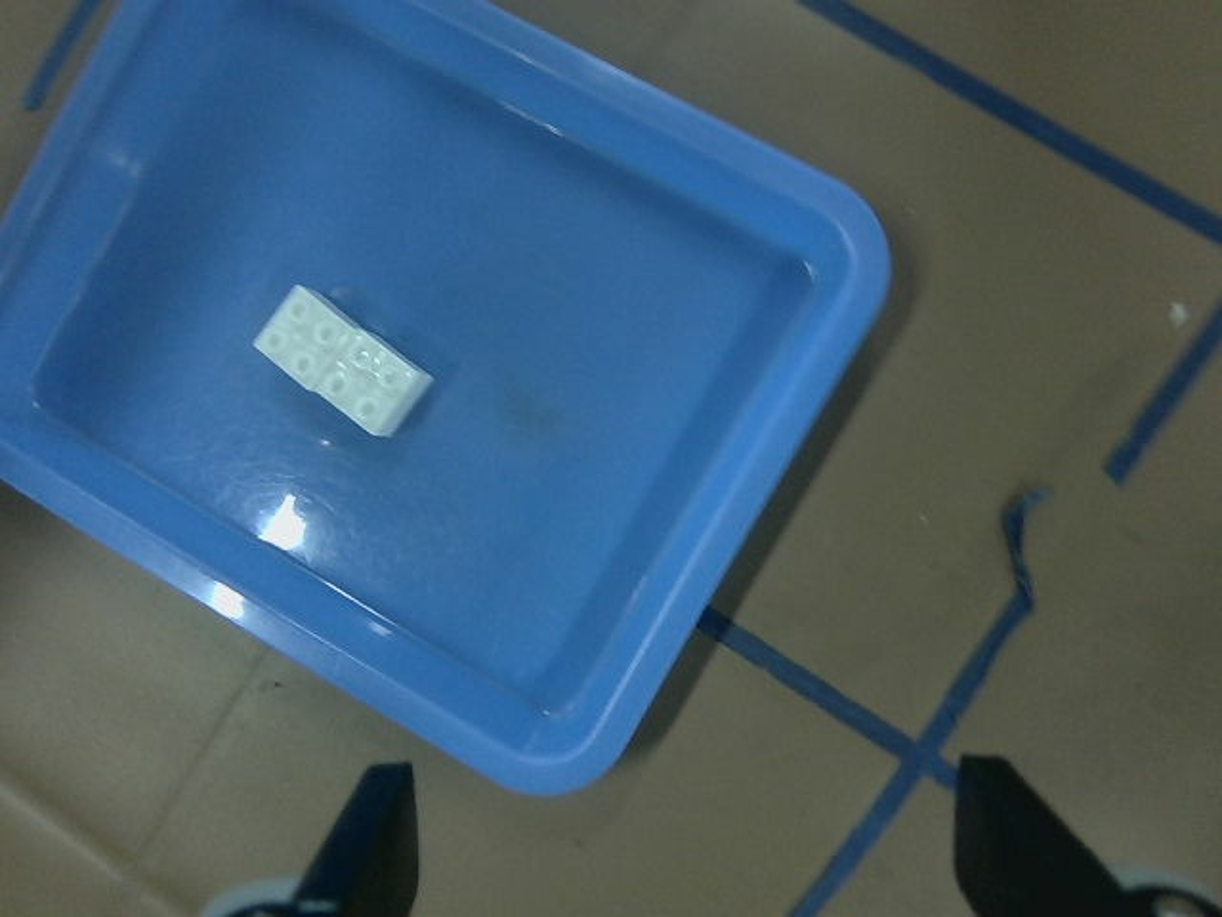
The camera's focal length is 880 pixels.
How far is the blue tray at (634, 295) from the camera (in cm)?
36.5
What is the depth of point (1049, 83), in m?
0.350
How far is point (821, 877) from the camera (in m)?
0.357
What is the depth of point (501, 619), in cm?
37.3
